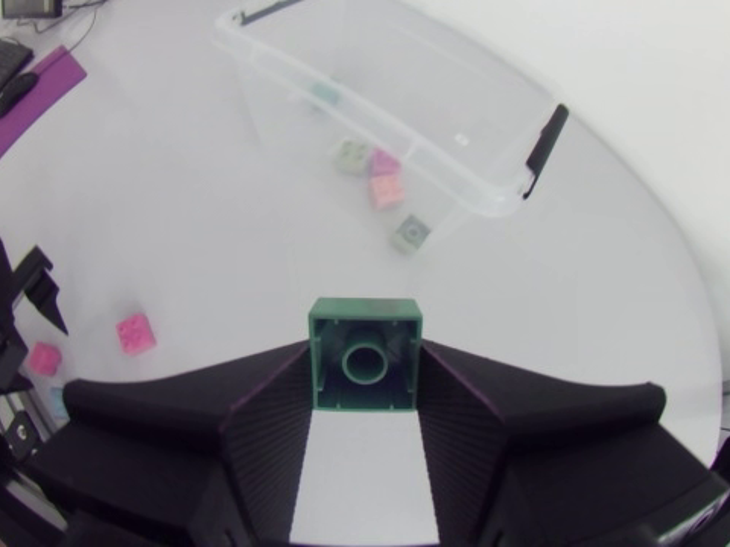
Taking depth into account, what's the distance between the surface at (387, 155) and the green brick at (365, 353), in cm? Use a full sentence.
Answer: Measured in 3D, the distance from the surface at (387, 155) to the green brick at (365, 353) is 16.6 cm.
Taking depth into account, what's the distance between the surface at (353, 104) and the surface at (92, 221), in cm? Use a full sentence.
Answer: Measured in 3D, the distance from the surface at (353, 104) to the surface at (92, 221) is 34.2 cm.
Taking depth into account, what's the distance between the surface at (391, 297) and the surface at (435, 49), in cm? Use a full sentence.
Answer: Measured in 3D, the distance from the surface at (391, 297) to the surface at (435, 49) is 44.9 cm.
